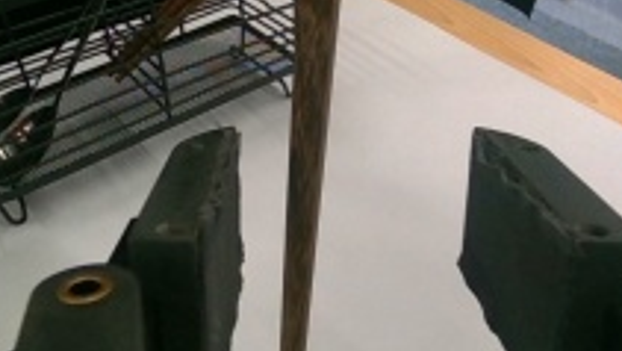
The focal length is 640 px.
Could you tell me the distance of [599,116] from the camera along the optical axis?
428 millimetres

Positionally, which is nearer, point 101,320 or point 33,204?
point 101,320

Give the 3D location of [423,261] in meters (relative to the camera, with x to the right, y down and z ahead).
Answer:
(0.057, 0.044, 0.334)

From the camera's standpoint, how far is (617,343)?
0.073 m

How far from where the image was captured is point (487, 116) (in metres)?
0.426

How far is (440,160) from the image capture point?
0.392 metres

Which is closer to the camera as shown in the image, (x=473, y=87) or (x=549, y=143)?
(x=549, y=143)

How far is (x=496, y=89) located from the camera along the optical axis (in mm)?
449

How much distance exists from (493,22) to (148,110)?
0.316m

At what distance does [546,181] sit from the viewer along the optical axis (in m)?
0.083

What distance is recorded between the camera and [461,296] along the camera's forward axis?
31.9cm

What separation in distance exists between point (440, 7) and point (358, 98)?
18.7 cm

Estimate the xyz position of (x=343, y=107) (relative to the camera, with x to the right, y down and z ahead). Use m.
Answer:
(0.022, -0.046, 0.431)

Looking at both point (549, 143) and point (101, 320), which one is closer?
point (101, 320)

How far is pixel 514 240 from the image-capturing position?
0.278ft

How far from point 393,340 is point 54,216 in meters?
0.194

